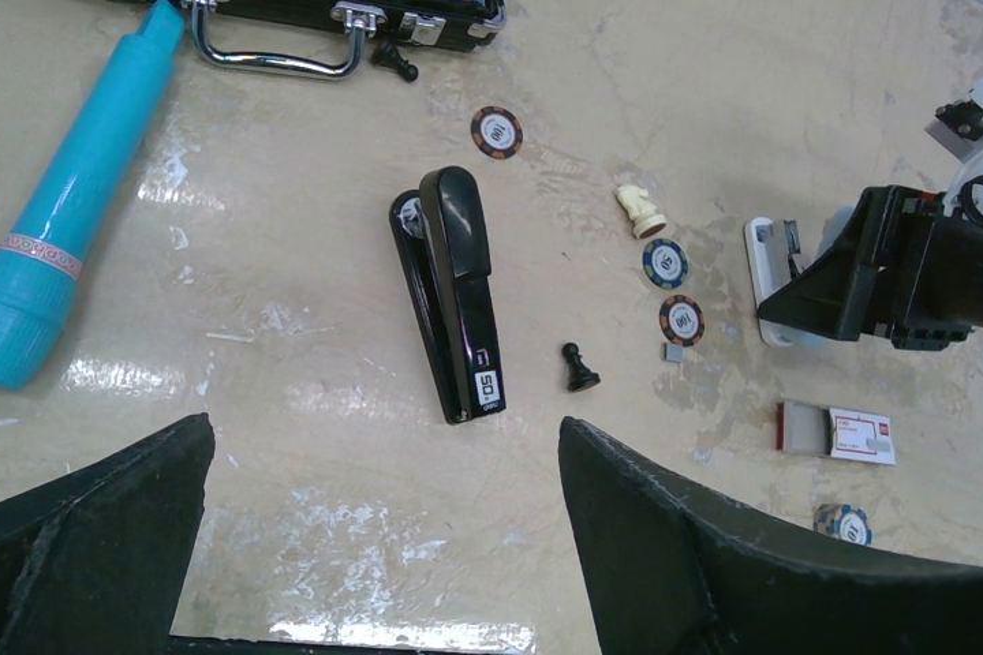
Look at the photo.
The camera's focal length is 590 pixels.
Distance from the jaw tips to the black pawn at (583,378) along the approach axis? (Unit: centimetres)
15.4 centimetres
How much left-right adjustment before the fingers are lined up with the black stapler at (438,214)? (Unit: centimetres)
2.0 centimetres to the right
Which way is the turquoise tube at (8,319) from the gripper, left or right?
left
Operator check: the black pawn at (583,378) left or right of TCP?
right
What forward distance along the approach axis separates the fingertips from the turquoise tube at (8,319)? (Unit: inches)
4.0 inches
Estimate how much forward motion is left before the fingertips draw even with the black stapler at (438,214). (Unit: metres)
0.182 metres
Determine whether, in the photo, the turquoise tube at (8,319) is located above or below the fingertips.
above
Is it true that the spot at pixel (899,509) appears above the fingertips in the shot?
no
